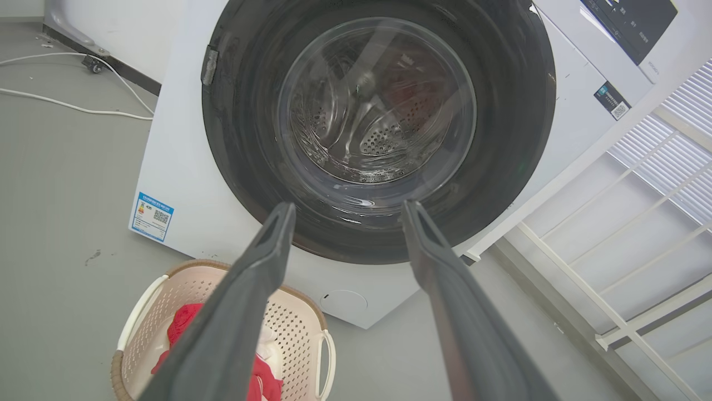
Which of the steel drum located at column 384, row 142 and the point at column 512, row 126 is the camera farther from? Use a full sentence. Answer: Given the steel drum located at column 384, row 142 and the point at column 512, row 126, the farther one from the lens is the steel drum located at column 384, row 142.
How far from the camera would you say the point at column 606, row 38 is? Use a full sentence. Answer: Measured from the camera, the point at column 606, row 38 is 34.9 cm away.
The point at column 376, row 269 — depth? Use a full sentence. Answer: Measured from the camera, the point at column 376, row 269 is 58.5 cm away.
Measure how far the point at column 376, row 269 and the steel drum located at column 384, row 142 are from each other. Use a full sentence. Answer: The steel drum located at column 384, row 142 lies at a distance from the point at column 376, row 269 of about 27.3 cm.
